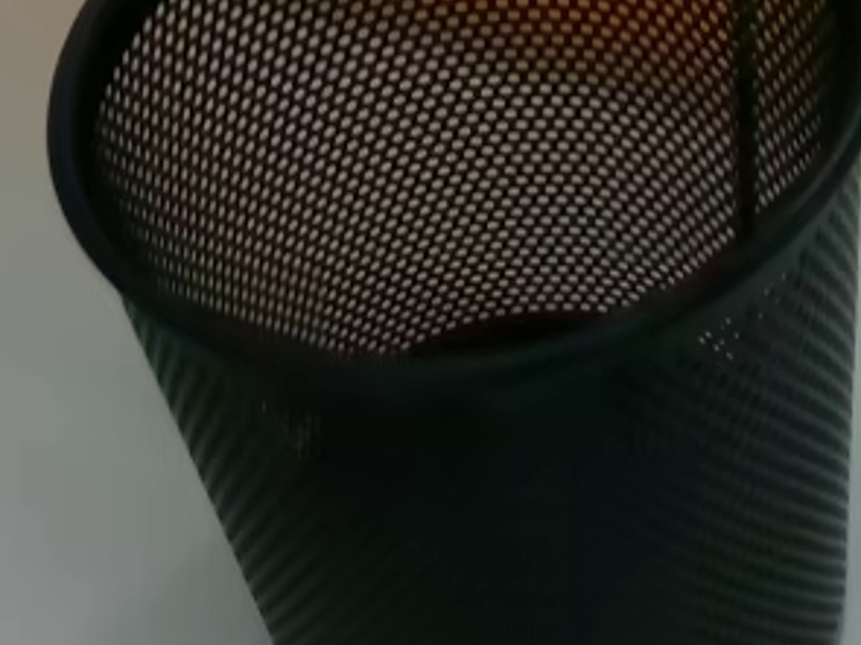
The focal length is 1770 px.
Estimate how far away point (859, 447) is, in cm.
25.3
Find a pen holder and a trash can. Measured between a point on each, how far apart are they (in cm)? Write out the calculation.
Pen holder: pixel (503, 304), depth ≈ 26.3 cm
Trash can: pixel (544, 541), depth ≈ 17.1 cm
Difference in the image plane ≈ 2.0 cm
Depth difference = 26.3 − 17.1 = 9.2 cm
Total distance = √(difference in the image plane² + depth difference²) = √(2.0² + 9.2²) = 9.4 cm
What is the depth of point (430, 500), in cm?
16.6
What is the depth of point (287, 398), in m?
0.16
